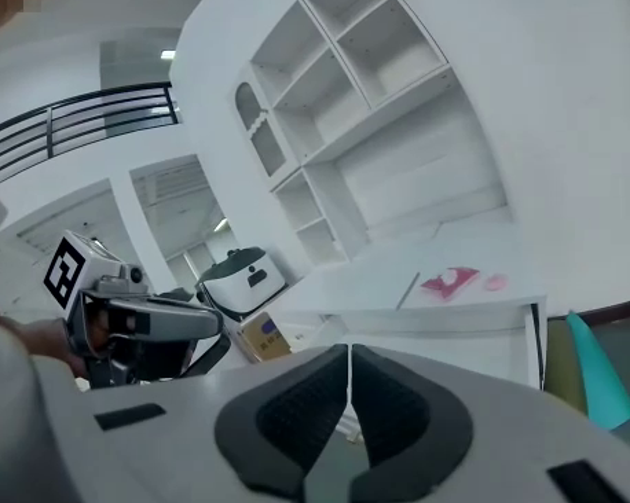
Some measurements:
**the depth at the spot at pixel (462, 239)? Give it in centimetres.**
56.3 cm

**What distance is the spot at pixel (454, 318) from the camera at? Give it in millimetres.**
410 mm

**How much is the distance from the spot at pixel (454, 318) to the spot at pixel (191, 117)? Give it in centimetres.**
291.0 cm

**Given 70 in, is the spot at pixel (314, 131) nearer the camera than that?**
Yes

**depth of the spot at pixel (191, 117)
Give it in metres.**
2.002 m

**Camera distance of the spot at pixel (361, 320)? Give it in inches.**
25.0 in

